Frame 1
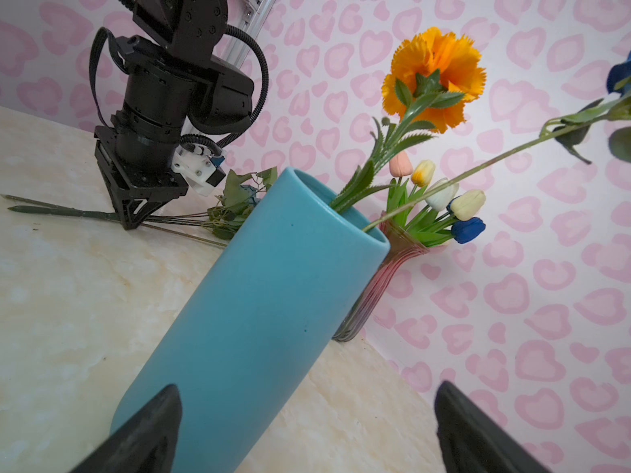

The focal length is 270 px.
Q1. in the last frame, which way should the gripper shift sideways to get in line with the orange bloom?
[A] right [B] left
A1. A

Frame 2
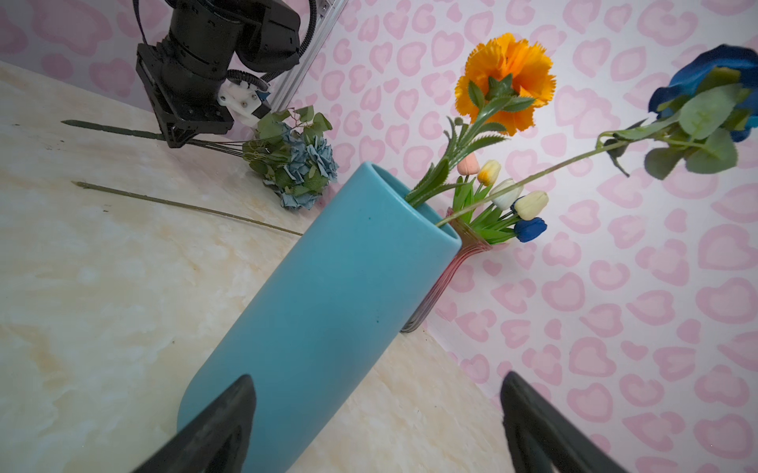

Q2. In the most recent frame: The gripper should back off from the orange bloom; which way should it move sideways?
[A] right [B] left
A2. B

